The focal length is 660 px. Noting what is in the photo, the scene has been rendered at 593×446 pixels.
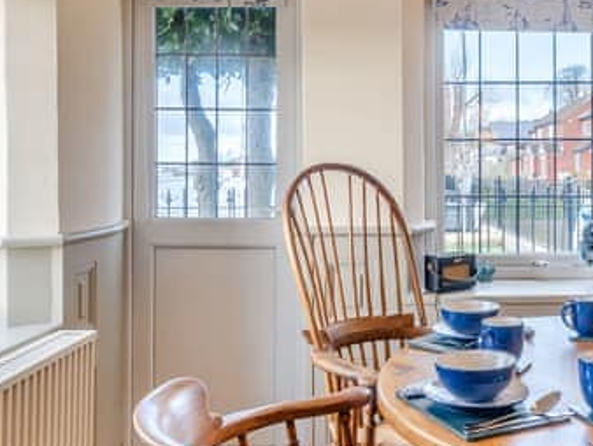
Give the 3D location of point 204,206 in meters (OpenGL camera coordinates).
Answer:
(-0.38, 0.09, -3.01)

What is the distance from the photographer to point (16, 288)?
2.35 meters

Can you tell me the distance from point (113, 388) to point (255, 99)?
132 centimetres

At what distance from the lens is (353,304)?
2678 millimetres

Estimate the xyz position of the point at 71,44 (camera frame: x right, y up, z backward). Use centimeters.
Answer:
(-77, 64, -244)

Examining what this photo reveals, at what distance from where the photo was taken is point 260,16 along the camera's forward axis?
9.50 feet

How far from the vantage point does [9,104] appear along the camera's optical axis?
232cm

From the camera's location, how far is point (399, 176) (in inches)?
103

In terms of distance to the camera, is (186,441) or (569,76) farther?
(569,76)

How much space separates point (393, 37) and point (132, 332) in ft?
5.42

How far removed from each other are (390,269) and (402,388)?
1.29 metres

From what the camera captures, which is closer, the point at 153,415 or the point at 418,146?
the point at 153,415

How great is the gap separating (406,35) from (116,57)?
1193mm

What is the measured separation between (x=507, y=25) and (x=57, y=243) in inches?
80.1

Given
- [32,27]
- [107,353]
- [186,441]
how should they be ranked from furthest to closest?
[107,353]
[32,27]
[186,441]

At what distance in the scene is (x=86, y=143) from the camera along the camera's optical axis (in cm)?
258

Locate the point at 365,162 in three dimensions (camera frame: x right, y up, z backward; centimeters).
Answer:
(29, 25, -263)

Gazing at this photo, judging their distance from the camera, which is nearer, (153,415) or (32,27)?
(153,415)

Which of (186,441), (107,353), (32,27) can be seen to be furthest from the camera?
(107,353)

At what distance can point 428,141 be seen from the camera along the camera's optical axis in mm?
3008

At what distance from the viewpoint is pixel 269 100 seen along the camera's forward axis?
292 cm

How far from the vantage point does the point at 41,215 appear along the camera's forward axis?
2.35 metres

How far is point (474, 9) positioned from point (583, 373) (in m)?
2.13
